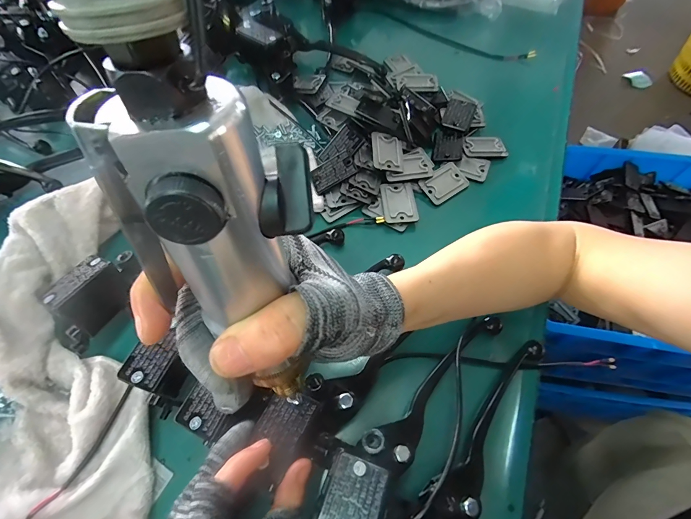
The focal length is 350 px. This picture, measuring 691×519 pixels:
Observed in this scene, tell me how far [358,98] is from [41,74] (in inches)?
14.76

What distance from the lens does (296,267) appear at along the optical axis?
15.4 centimetres

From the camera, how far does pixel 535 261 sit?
260 millimetres

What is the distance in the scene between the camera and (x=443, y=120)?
446mm

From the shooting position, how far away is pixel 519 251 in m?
0.26

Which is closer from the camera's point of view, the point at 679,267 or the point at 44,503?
the point at 679,267

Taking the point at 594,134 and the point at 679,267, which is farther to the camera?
the point at 594,134

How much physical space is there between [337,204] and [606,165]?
23.82 inches

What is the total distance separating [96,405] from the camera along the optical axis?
27.9cm

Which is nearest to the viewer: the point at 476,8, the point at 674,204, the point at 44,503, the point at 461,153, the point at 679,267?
the point at 679,267

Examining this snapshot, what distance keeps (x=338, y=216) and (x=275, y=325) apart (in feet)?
0.92

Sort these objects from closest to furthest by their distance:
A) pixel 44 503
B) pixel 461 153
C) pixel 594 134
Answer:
pixel 44 503 → pixel 461 153 → pixel 594 134

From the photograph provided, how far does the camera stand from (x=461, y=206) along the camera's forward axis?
40.4 centimetres

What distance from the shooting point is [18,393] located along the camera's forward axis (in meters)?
0.28

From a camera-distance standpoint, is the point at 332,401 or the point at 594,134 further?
the point at 594,134

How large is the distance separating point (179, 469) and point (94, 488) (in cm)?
5.6

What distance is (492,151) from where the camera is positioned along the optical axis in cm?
42.7

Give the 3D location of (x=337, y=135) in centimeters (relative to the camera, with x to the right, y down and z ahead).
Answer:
(-1.0, -14.6, 41.6)

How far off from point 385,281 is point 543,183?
31.0cm

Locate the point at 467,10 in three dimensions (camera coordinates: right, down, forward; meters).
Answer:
(0.205, -0.416, 0.593)

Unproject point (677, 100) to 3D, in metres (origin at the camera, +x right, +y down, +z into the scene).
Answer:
(1.579, -0.754, 1.685)

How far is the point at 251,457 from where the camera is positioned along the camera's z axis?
209 mm

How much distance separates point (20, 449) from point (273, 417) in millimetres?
212
